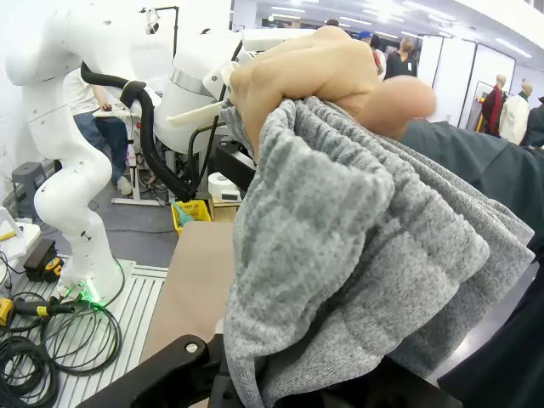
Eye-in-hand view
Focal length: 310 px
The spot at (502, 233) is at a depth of 3.1 in.
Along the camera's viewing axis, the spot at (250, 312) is 3.5 in out.
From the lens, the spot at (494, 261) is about 3.1 in away.
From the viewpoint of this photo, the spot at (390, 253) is 2.9 in away.
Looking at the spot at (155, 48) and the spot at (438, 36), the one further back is the spot at (438, 36).
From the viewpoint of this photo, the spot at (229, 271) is 29.4 in away.
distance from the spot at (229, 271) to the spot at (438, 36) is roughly 240.8 in
